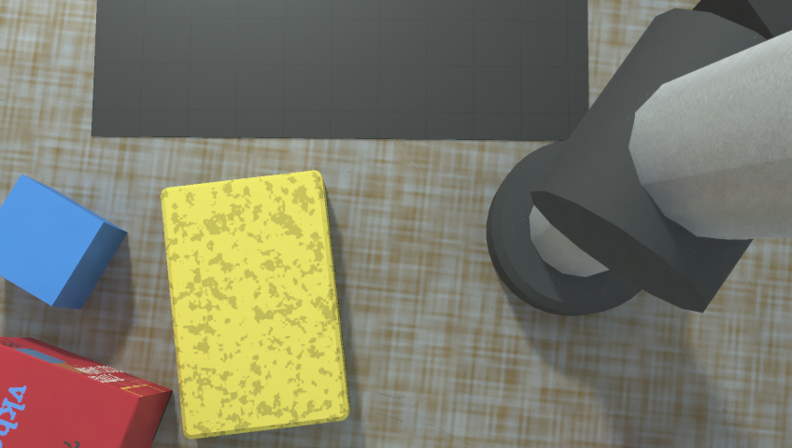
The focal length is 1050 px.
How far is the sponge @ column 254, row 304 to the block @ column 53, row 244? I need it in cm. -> Close to 9cm.
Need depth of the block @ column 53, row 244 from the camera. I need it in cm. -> Maybe 46cm.
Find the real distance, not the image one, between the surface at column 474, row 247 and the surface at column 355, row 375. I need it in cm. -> 8cm or so.
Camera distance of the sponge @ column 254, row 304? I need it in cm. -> It's about 48cm away.
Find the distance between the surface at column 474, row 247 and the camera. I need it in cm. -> It's about 51cm away.
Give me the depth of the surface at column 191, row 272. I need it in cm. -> Roughly 48cm.
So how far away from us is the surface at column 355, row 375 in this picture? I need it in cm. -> Its depth is about 50cm.
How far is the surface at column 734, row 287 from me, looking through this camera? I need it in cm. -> Approximately 51cm.
